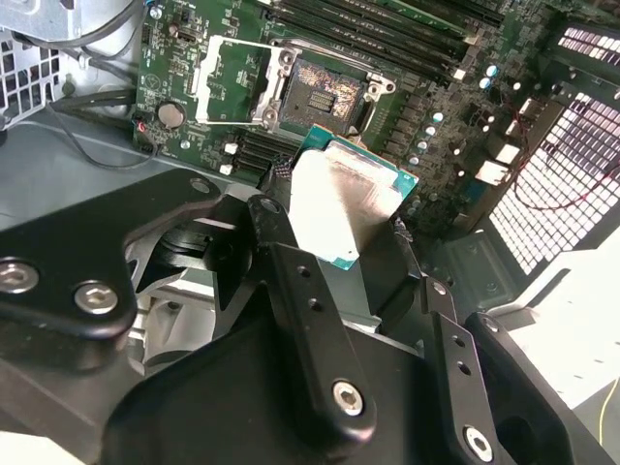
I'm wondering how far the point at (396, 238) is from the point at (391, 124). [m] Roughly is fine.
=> around 0.21m
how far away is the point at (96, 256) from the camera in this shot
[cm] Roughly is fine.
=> around 7cm
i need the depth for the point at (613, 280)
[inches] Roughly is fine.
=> around 17in
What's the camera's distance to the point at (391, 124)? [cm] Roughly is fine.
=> around 32cm
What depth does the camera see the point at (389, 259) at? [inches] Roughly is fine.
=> around 5in
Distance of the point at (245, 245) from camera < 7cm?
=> no
